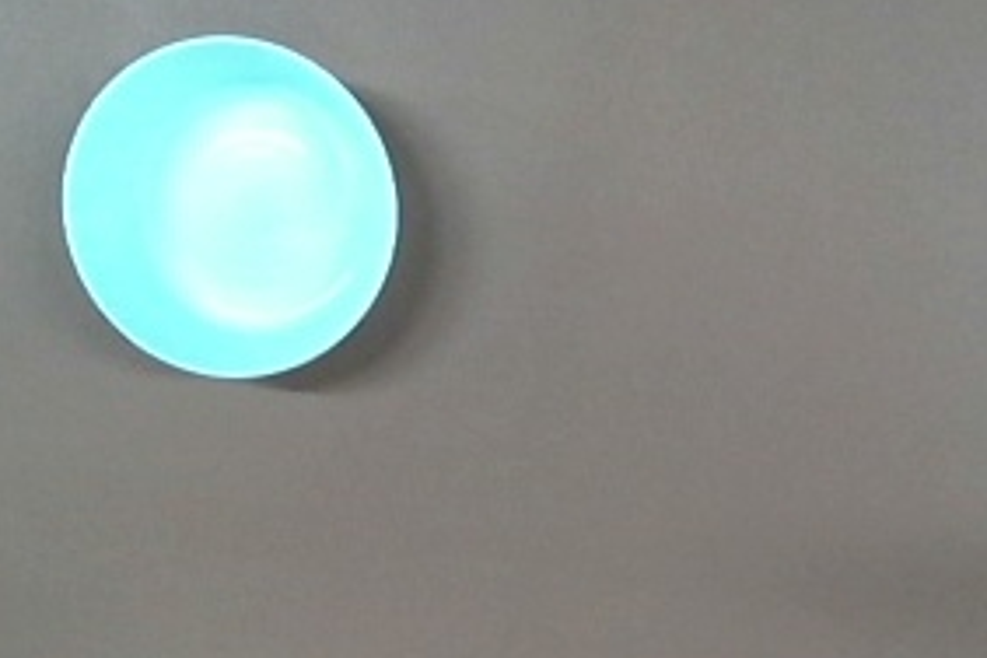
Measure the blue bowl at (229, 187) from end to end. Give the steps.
True size ≈ 12.2 cm
Opposite edges: (231, 36), (231, 376)
Size in the image = 376 − 36 = 340 px
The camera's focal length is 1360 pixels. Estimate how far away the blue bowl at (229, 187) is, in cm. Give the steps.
Depth = focal length × true size ÷ size in the image = 1360 × 12.2 ÷ 340 = 48.8 cm
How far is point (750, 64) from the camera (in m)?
0.509
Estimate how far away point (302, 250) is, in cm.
51.8
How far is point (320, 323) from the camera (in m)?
0.510
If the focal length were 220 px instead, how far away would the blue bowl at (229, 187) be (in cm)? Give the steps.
Depth = focal length × true size ÷ size in the image = 220 × 12.2 ÷ 340 = 7.9 cm
